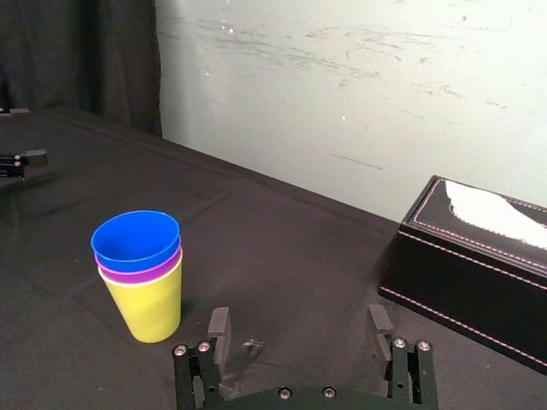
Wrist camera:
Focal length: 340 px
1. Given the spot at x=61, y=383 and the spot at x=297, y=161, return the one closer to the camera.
The spot at x=61, y=383.
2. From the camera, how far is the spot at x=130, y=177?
54.2 cm.
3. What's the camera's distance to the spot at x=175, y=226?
26.7 cm.
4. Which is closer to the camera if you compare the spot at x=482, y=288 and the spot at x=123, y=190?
The spot at x=482, y=288.
